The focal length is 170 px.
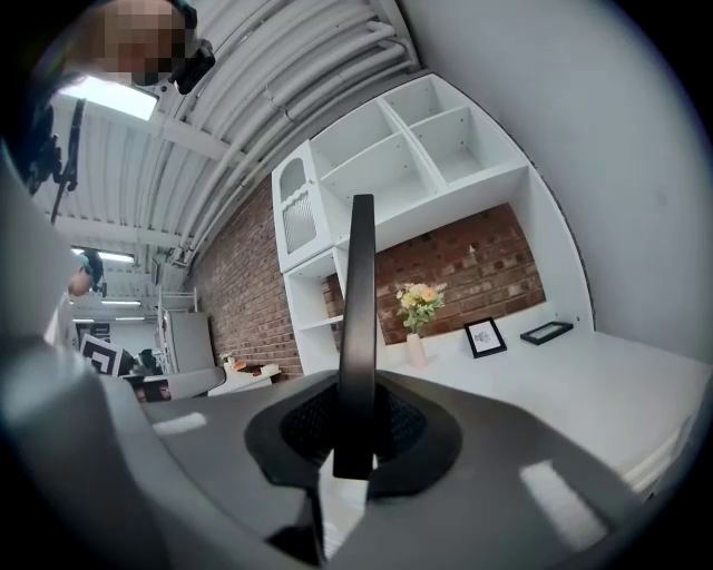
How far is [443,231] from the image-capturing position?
68.5 cm

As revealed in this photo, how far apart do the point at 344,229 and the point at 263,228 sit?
100.9 cm

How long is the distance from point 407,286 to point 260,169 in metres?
1.725

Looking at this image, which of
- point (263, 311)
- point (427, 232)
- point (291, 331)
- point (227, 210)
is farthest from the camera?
point (227, 210)

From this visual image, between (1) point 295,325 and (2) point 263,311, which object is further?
(2) point 263,311

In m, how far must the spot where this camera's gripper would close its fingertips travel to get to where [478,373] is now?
0.458

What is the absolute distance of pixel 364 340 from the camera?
8.6cm

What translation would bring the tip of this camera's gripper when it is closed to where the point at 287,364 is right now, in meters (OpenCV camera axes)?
(-0.490, 0.511, 0.990)

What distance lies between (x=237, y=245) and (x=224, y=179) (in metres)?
0.836

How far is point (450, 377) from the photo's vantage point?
0.402m

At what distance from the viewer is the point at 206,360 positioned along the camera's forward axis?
156.9cm

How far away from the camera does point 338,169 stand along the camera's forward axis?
59.8cm

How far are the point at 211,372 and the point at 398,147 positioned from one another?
0.825 m

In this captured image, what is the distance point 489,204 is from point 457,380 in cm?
62.0

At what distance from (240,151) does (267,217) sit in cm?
89.4

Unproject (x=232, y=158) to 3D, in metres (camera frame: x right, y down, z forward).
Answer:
(-1.061, -1.085, 1.029)

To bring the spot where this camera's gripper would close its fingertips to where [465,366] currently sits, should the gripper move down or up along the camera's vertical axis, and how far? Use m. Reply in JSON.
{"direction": "down", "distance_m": 0.192}

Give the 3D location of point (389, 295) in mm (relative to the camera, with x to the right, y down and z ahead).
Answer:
(153, 45, 791)

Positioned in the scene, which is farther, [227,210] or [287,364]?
[227,210]

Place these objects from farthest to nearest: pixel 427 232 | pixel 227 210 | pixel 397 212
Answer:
pixel 227 210
pixel 427 232
pixel 397 212

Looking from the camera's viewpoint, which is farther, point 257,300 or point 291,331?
point 257,300

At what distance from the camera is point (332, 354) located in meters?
0.775

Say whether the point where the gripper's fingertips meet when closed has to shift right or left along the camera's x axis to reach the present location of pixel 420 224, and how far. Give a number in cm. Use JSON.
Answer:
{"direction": "right", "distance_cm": 23.7}

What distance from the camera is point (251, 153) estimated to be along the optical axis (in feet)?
3.497

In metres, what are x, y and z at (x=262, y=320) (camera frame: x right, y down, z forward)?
(-0.768, 0.276, 1.247)

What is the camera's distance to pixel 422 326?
0.713m

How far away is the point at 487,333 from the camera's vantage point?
0.479 m
